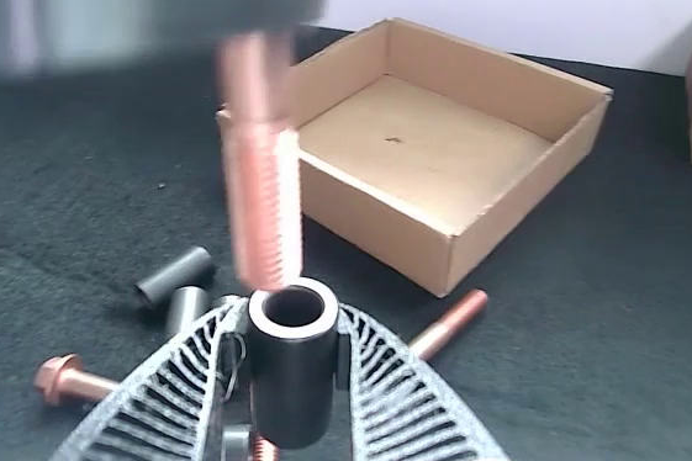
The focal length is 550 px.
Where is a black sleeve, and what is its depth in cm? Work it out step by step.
Location: (290, 371)
Endpoints: (249, 364), (338, 364)
Apparent size = 338 − 249 = 89 px
Physical size ≈ 2.1 cm
Distance = focal length × physical size ÷ apparent size = 550 × 2.1 ÷ 89 = 13.0 cm
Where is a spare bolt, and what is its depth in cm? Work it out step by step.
Location: (67, 376)
Endpoints: (73, 354), (77, 397)
Apparent size = √((77 − 73)² + (397 − 354)²) = 43 px
Physical size ≈ 1.7 cm
Distance = focal length × physical size ÷ apparent size = 550 × 1.7 ÷ 43 = 21.7 cm
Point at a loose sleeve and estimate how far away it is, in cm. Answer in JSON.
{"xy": [173, 273], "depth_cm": 25.6}
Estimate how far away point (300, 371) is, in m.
0.12
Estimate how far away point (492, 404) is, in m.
0.22
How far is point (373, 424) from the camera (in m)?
0.10
